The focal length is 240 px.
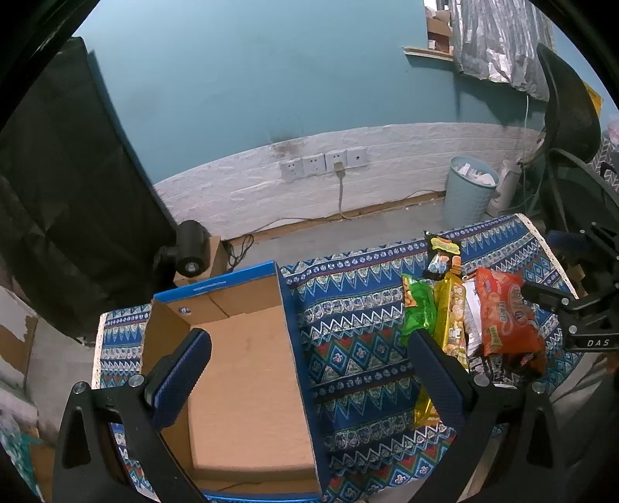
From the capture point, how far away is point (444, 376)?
0.224 ft

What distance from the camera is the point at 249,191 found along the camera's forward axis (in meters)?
0.885

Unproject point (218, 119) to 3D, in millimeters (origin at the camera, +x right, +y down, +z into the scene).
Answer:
(-296, -467, 645)

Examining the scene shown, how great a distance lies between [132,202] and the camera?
61.9cm

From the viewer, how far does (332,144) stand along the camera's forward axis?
79.6 centimetres

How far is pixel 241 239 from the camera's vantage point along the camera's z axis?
105.4 centimetres

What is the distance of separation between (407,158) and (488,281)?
75.6 cm

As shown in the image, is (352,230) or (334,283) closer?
(334,283)

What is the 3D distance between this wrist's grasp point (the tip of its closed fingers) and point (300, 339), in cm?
24.3

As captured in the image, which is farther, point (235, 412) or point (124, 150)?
point (124, 150)

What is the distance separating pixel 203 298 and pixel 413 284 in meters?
0.344

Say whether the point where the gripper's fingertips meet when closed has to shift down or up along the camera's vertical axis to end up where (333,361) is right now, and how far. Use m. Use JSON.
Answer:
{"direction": "down", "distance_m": 0.110}

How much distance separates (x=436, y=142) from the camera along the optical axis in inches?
32.53

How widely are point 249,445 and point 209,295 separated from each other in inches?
9.88

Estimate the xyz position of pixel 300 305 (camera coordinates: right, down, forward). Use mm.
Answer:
(-12, 76, 402)

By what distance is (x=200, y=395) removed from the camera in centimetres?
32.7

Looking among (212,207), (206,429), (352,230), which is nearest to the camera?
(206,429)

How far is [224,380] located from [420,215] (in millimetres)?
1039

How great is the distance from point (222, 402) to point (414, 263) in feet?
1.381

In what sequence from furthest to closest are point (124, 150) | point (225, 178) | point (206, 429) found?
point (225, 178)
point (124, 150)
point (206, 429)

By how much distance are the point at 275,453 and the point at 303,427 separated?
2.38 inches

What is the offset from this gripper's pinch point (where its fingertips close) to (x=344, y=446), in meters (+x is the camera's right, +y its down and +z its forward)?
(0.049, 0.211, 0.112)

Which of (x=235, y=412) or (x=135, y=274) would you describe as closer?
(x=235, y=412)

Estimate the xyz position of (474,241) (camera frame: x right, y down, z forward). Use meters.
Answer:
(0.363, -0.042, 0.424)

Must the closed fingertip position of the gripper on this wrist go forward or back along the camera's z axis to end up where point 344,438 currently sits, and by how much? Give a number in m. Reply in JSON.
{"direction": "forward", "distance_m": 0.119}

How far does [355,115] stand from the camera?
2.358ft

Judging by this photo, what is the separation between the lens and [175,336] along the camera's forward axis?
361 millimetres
